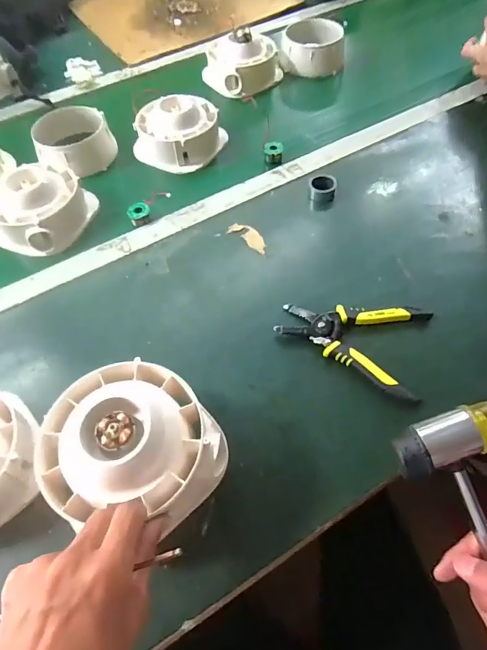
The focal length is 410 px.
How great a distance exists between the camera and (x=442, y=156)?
609 mm

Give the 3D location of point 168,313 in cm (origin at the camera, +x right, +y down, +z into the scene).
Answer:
(-9.0, -1.4, 49.2)

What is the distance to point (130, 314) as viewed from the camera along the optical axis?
1.613 feet

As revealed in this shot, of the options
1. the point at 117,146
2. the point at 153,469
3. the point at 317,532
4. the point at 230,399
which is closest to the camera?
the point at 153,469

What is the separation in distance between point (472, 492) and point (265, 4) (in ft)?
3.418

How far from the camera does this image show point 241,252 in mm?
537

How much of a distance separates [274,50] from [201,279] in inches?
20.18

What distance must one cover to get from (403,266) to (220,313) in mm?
234

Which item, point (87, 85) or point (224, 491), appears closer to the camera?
point (224, 491)

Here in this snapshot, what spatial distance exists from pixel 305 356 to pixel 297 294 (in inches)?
3.35

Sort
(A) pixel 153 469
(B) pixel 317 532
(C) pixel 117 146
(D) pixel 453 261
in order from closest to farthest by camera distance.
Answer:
(A) pixel 153 469 → (B) pixel 317 532 → (D) pixel 453 261 → (C) pixel 117 146

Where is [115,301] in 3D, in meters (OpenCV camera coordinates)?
(-0.158, -0.030, 0.503)

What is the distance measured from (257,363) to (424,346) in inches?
7.33

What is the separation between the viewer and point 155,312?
493 mm

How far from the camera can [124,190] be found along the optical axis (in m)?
0.638

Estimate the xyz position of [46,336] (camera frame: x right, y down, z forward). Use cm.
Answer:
(-23.2, 1.4, 48.1)

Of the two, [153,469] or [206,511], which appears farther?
[206,511]

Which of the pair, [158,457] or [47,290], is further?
[47,290]

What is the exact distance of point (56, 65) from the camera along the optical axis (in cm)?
81.0

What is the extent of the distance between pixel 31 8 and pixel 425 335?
3.317ft

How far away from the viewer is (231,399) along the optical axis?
1.410 feet

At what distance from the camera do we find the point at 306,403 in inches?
16.57

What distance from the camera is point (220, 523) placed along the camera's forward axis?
1.184ft
